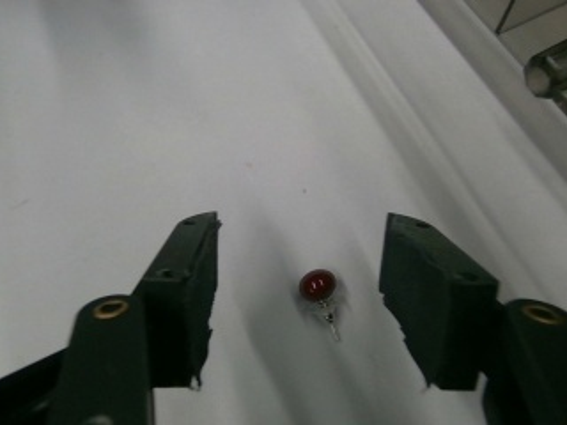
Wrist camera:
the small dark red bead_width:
1.0 cm
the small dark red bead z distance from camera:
11.3 cm
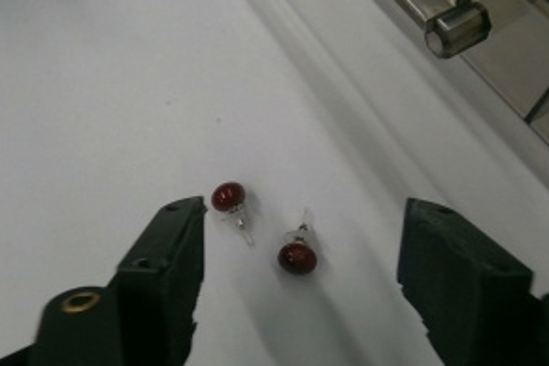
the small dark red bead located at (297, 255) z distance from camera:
11.9 cm
